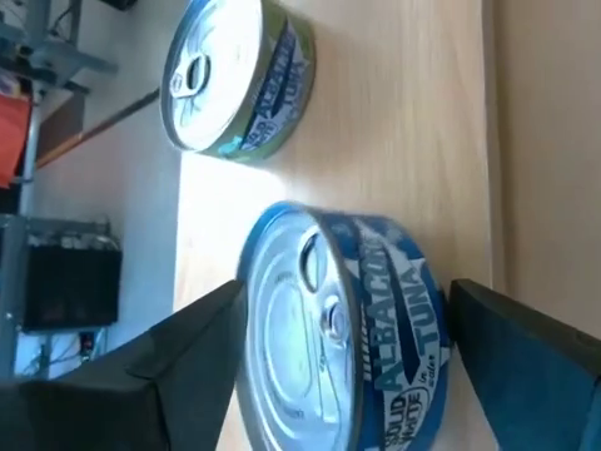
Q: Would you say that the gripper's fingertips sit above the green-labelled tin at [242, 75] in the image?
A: no
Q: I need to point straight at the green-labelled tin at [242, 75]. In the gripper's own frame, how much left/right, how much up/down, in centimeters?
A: left by 4.2 cm / up by 5.8 cm
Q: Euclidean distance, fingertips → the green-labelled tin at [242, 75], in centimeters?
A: 11.1 cm
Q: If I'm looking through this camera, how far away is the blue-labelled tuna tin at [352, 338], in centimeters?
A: 8.7 cm
